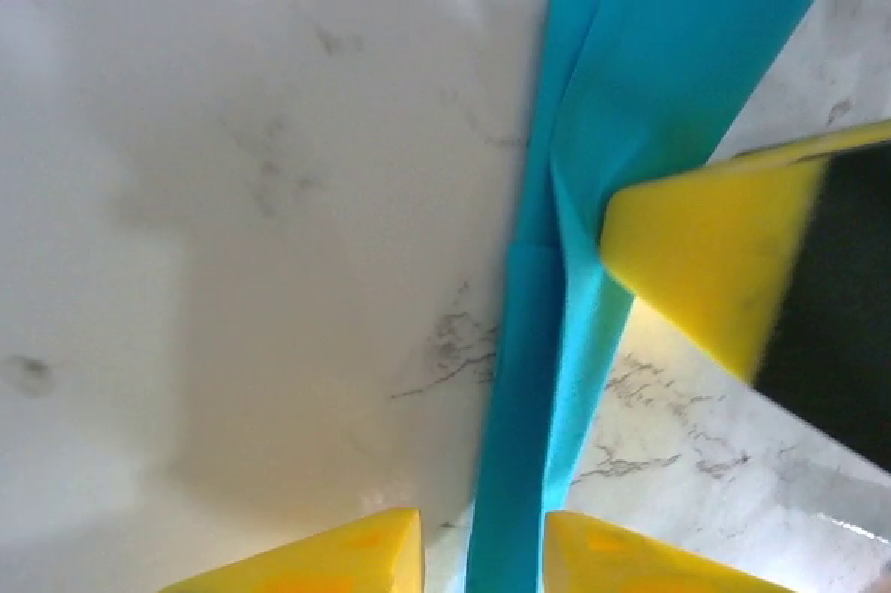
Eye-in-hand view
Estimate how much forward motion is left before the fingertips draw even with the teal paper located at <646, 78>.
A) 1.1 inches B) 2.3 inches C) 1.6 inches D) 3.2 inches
B
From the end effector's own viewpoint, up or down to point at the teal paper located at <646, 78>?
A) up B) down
A
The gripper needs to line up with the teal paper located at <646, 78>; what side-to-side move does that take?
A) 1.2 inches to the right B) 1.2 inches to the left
A
